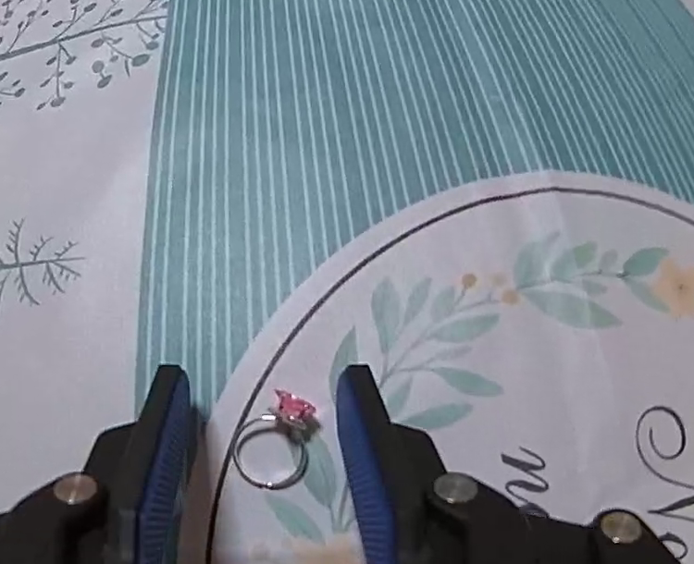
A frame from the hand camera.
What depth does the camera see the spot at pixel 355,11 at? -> 19.1 cm
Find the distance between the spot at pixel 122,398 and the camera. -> 13.0 cm
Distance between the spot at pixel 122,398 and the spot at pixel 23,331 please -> 3.6 cm
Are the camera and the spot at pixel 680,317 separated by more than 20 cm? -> no
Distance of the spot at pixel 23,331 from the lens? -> 13.6 cm
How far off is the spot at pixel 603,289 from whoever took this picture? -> 14.6 cm
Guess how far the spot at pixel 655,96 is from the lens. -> 17.9 cm
